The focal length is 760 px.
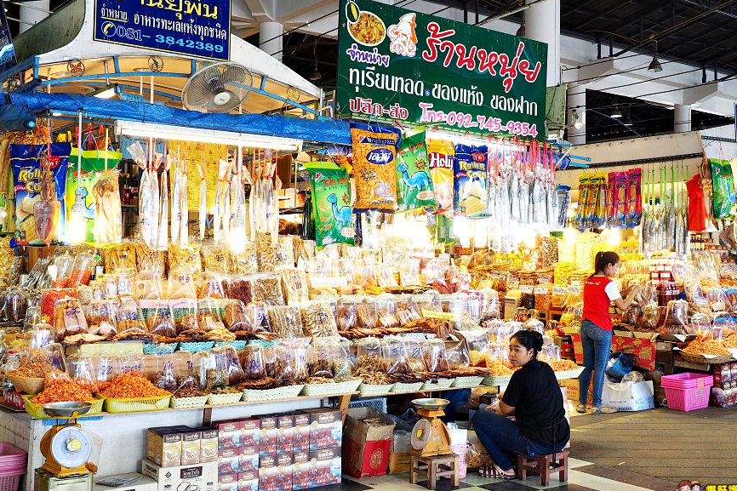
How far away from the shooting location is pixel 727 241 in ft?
31.4

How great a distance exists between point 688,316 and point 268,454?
581cm

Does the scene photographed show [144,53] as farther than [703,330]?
No

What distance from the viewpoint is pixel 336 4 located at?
47.1 ft

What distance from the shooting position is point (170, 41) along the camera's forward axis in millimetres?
5603

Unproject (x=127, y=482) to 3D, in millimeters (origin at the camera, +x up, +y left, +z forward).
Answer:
(-1480, 1503, 4825)

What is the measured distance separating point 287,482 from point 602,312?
12.9ft

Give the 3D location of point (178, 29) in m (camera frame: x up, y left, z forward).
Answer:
(1.60, 1.40, 5.64)

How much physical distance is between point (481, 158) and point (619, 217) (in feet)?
10.0

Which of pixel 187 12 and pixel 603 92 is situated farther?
pixel 603 92

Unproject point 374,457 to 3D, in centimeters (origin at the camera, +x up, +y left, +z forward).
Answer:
(-157, -5, 568)

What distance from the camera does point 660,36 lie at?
16865 millimetres

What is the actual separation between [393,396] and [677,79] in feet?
59.3

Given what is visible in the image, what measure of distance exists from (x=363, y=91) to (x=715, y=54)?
18.0 m

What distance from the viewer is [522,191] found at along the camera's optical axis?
683 cm

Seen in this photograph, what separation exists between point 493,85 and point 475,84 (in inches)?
9.1

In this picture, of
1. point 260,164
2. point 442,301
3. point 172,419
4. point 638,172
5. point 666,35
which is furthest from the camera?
point 666,35

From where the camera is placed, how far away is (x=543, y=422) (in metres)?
5.47

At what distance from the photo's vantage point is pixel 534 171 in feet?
22.9

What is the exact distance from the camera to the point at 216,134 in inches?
211

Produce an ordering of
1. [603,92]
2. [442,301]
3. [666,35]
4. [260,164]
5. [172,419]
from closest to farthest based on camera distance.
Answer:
1. [172,419]
2. [260,164]
3. [442,301]
4. [666,35]
5. [603,92]

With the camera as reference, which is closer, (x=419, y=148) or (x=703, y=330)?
(x=419, y=148)

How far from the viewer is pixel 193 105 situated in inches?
221
